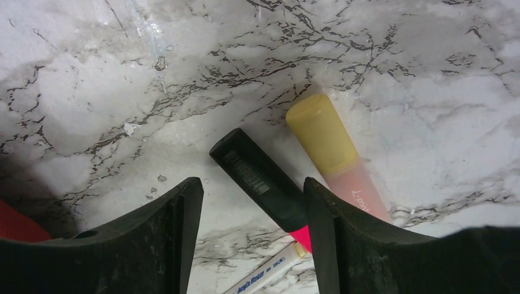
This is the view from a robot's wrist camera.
Given the gripper's current pointing direction, how far ahead of the fingertips is the yellow-capped pink highlighter at <334, 152> in millimeters?
approx. 6 mm
Distance from the end of the fingers to the white pen at <266, 272>, please. Give it in millimeters.
approx. 94 mm
I want to know the distance between the gripper fingertips and the black-and-pink highlighter at <260, 181>. Give it in millimeters.
approx. 6 mm
left or right to line up w/ the yellow-capped pink highlighter at <334, 152>?
right
